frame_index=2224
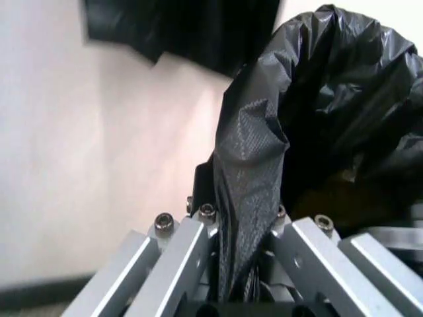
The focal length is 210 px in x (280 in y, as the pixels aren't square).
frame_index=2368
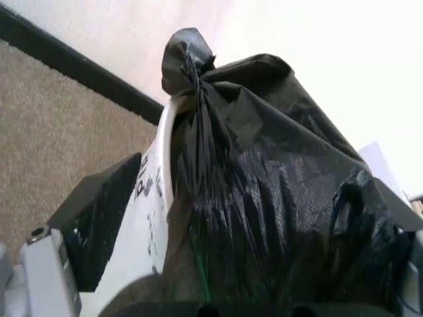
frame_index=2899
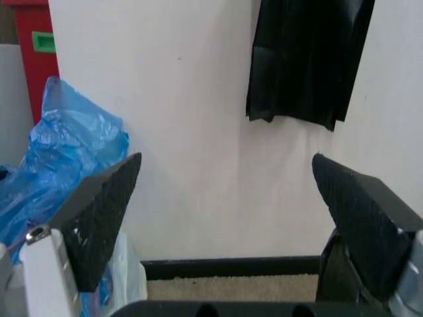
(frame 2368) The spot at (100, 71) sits 0.458 m from the camera.
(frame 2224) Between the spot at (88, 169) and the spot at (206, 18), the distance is 0.273 m.
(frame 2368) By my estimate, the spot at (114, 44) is 0.423 m from the camera.
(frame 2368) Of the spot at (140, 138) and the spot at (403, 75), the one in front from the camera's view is the spot at (140, 138).
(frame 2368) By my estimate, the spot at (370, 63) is 0.565 m from the camera.
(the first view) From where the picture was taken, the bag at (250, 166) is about 0.099 m away.
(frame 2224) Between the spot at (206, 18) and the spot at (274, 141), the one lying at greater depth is the spot at (206, 18).
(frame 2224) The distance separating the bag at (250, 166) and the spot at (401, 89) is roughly 0.142 m.
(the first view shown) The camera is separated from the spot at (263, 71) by 0.116 m.
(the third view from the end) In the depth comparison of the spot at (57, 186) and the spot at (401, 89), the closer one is the spot at (401, 89).
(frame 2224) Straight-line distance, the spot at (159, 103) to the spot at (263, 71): 0.281 m.
